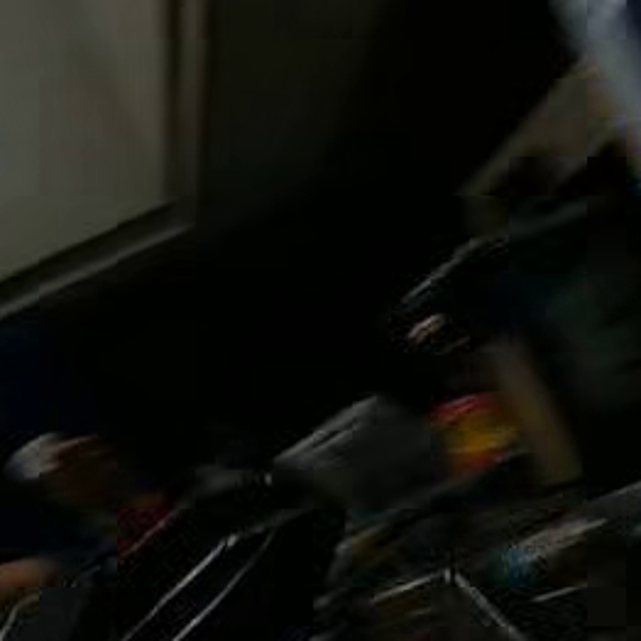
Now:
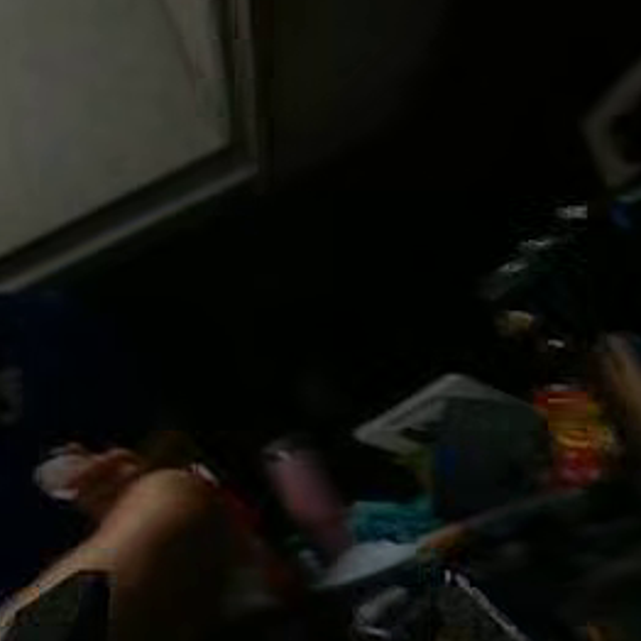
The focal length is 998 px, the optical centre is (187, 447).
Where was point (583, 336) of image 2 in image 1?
[477, 340]
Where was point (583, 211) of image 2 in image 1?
[473, 245]
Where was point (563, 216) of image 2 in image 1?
[459, 251]
